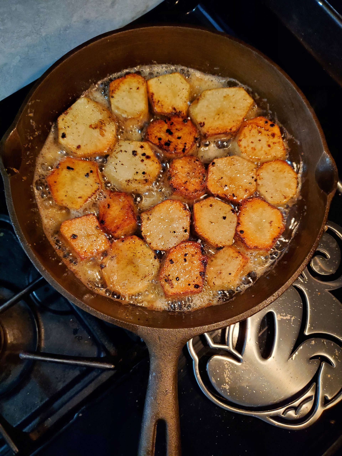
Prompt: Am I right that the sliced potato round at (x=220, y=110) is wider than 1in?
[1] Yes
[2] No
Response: [1] Yes

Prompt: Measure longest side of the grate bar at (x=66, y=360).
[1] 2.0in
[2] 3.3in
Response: [2] 3.3in

